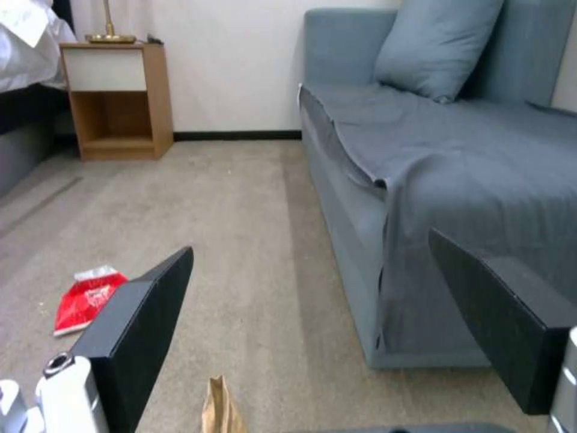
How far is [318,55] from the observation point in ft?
5.394

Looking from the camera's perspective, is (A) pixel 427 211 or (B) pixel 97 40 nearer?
(A) pixel 427 211

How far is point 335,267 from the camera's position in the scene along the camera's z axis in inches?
33.31

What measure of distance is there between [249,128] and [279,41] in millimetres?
436

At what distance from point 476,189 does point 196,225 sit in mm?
852

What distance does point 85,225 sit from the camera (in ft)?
3.359

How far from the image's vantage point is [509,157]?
53.4 cm

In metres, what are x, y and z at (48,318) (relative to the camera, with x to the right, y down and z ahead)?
(-0.552, 0.181, 0.678)

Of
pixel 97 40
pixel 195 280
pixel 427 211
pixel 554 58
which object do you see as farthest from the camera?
pixel 97 40

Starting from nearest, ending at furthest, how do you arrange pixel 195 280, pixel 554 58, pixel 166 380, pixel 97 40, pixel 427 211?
pixel 427 211, pixel 166 380, pixel 195 280, pixel 554 58, pixel 97 40

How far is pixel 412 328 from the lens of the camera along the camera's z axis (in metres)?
0.440

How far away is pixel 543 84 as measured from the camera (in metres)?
0.979

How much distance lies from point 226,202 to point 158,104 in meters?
0.769

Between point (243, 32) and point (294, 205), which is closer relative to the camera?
point (294, 205)

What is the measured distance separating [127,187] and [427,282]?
127.0 centimetres

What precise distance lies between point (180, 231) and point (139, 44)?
0.846 m

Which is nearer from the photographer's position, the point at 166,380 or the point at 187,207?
the point at 166,380

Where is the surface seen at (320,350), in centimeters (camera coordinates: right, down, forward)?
(6.8, 21.4, 62.0)

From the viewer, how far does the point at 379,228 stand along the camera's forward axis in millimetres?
458

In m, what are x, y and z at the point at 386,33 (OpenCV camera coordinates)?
(0.538, -0.739, 1.605)

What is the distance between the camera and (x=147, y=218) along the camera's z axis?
3.538ft

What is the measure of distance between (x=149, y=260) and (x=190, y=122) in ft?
3.757

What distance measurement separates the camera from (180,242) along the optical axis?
0.948m
